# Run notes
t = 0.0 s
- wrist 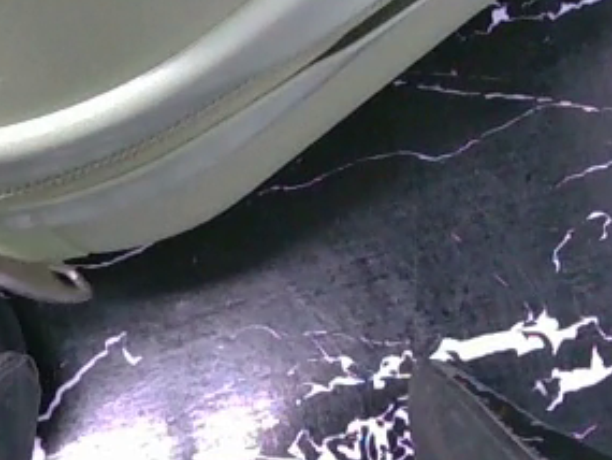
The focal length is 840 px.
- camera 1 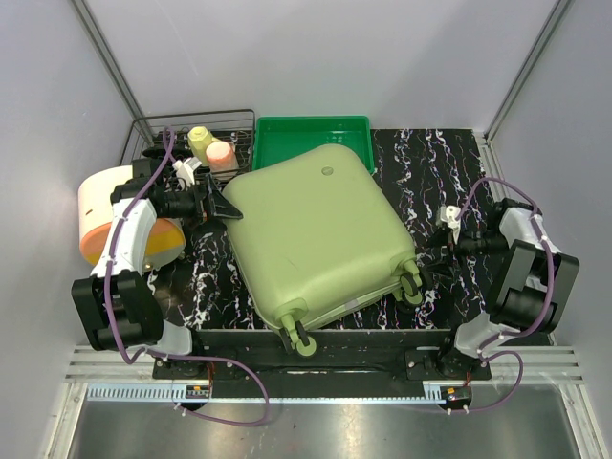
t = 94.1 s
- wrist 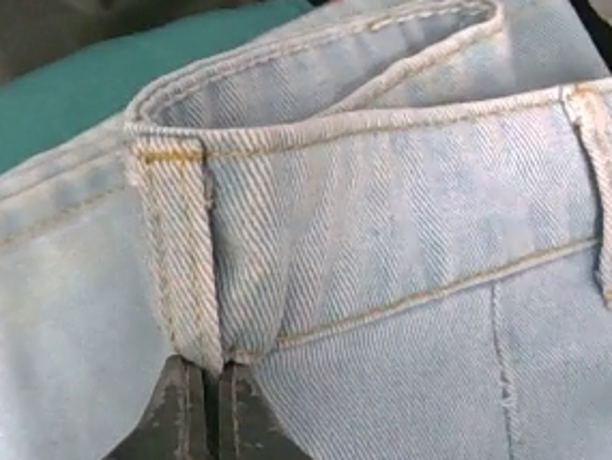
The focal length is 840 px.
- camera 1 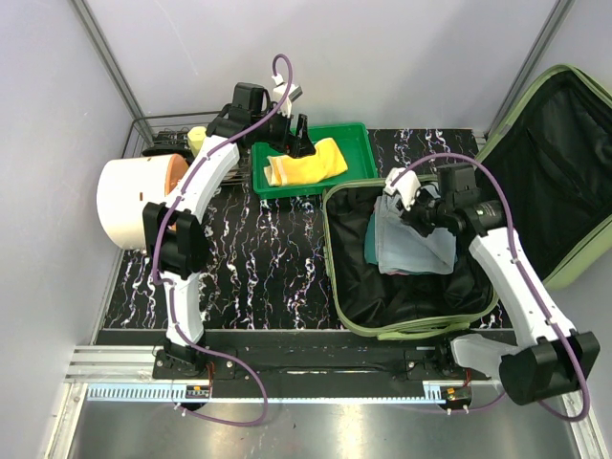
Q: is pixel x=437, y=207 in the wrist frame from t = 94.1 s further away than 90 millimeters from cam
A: yes
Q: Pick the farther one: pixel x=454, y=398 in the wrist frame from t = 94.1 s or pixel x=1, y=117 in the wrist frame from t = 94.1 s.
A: pixel x=1, y=117 in the wrist frame from t = 94.1 s
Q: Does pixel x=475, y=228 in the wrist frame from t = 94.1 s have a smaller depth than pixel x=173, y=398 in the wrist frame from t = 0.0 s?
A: yes
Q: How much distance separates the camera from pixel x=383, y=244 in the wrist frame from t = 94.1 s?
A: about 195 millimeters
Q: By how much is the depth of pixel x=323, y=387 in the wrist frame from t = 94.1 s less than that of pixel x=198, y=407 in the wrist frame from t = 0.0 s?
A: 59 millimeters
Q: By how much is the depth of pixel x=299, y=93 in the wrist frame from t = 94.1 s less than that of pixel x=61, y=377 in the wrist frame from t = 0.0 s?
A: 43 millimeters
